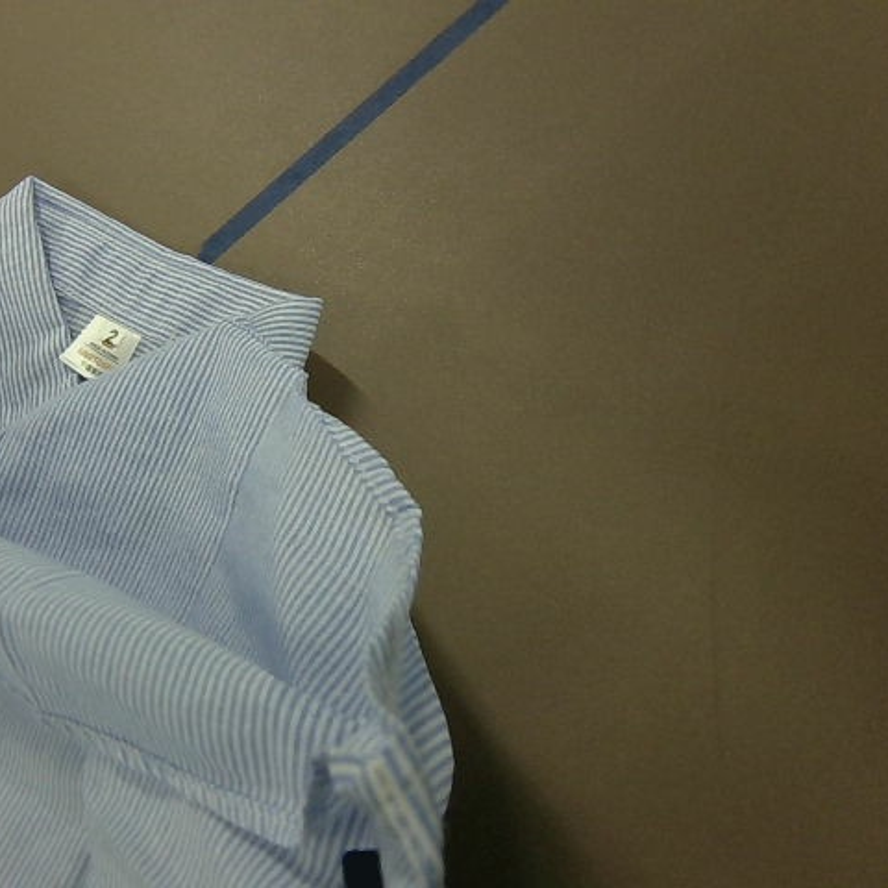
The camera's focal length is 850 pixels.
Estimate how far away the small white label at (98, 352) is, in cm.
32.4
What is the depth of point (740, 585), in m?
0.250
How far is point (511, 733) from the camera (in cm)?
25.3
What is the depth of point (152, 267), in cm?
32.7
